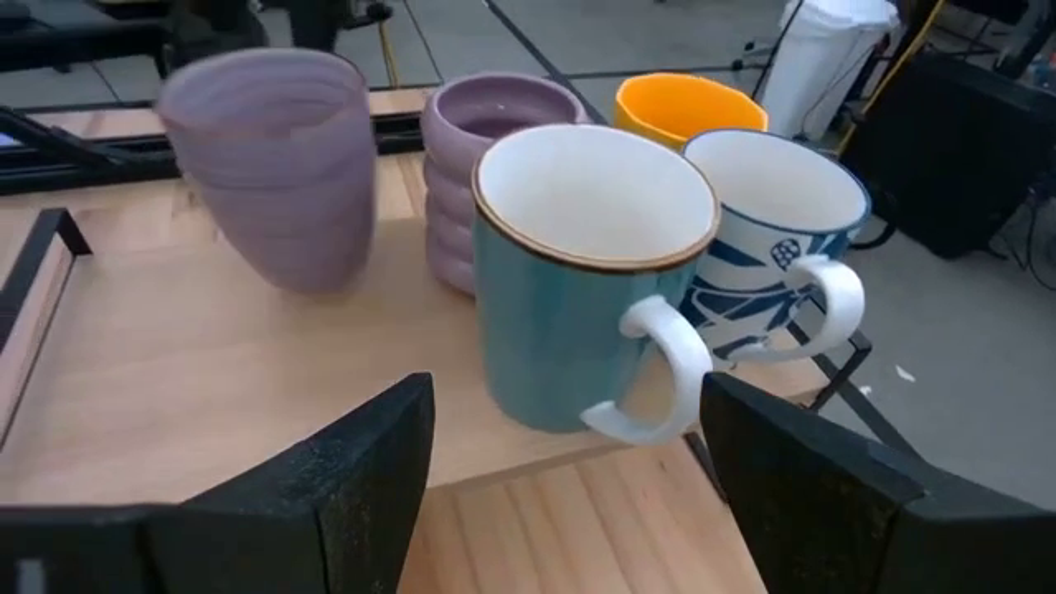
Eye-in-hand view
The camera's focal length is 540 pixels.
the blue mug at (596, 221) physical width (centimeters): 8
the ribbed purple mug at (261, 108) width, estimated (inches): 3
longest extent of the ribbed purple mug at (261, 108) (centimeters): 12
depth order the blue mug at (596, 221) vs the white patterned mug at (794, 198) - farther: white patterned mug
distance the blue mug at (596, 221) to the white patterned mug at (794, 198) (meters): 0.13
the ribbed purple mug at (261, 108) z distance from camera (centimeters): 27
